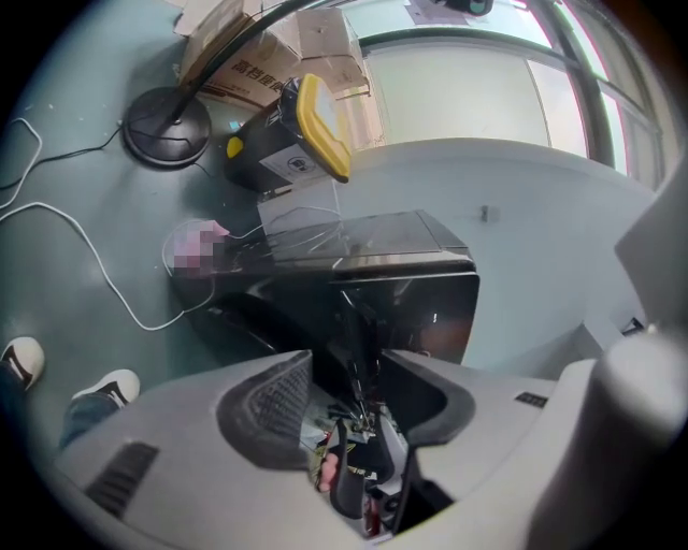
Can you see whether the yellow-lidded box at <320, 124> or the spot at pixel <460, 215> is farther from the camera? The spot at pixel <460, 215>
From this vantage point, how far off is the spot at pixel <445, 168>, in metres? 0.613 m
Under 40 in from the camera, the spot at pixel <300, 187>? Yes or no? Yes
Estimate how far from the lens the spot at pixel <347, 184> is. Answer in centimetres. 78.2 cm
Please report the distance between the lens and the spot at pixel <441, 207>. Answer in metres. 0.699 m
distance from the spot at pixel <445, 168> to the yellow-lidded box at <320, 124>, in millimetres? 585 mm
